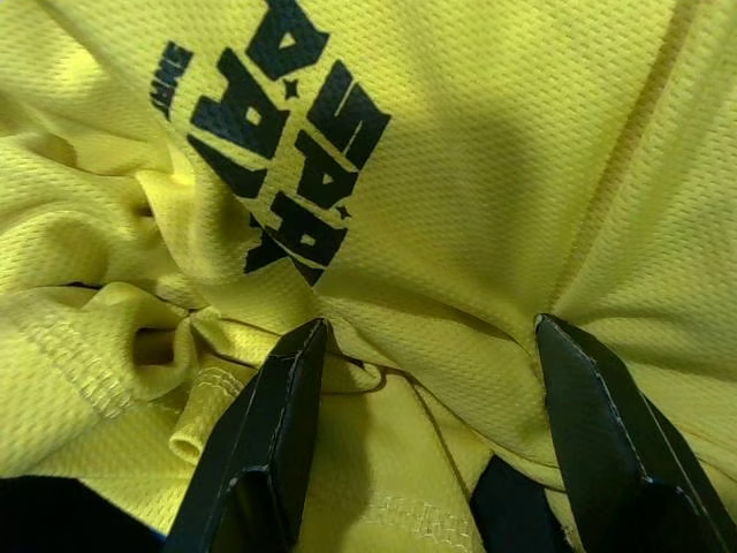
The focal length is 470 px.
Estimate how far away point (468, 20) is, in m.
0.07
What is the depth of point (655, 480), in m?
0.06
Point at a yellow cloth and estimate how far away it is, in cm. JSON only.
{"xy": [527, 158], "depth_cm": 7.4}
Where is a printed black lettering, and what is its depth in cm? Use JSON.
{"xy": [354, 129], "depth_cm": 7.1}
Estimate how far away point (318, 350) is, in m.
0.09
